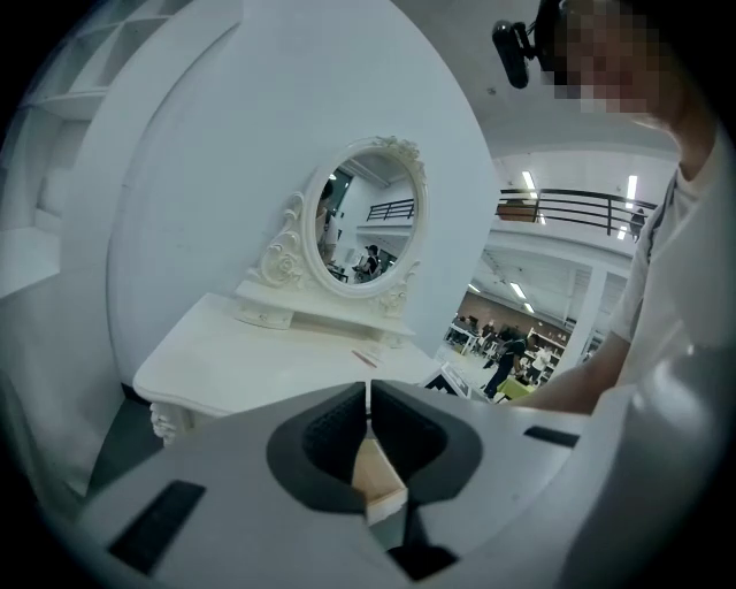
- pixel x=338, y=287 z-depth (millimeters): 678
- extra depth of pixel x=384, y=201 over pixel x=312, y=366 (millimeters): 287
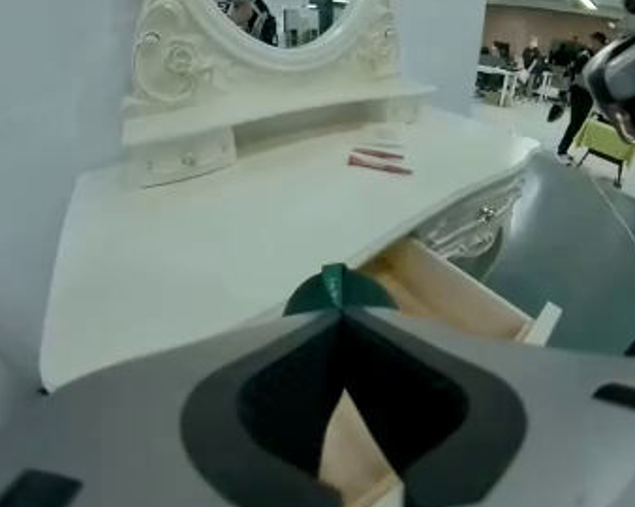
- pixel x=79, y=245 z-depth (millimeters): 335
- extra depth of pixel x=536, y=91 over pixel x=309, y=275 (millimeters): 3643
